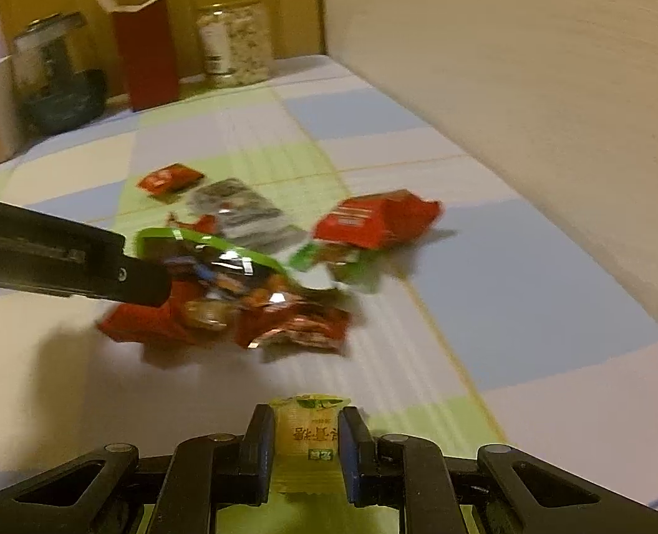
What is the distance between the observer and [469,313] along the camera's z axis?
0.227m

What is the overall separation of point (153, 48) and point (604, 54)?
51.5 cm

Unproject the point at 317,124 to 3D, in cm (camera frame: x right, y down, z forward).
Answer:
(-1.0, -14.3, 45.2)

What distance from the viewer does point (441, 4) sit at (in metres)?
0.360

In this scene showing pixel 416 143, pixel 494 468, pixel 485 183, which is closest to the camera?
pixel 494 468

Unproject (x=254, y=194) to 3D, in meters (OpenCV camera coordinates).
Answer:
(-0.048, -0.047, 0.297)

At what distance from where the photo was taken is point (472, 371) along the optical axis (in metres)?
0.197

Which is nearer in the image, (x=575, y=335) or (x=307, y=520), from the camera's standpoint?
(x=307, y=520)

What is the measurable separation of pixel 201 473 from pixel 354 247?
185mm

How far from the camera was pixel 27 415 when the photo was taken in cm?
18.6

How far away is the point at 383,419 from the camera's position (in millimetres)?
180

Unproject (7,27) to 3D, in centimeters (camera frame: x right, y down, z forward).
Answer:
(-48.8, -38.9, 52.6)

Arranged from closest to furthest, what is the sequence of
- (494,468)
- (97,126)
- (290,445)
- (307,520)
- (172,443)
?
(494,468) < (290,445) < (307,520) < (172,443) < (97,126)

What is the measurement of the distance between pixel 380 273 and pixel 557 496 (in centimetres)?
19.0

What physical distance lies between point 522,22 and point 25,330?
380 mm

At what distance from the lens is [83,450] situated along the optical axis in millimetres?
171

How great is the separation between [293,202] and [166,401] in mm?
179

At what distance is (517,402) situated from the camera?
0.181 metres

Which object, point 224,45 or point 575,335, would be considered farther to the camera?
point 224,45

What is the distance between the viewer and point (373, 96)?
0.517 metres

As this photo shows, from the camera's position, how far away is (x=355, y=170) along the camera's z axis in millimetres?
362

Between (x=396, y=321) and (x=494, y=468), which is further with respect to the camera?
(x=396, y=321)

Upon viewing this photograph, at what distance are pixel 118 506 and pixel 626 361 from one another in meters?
0.221
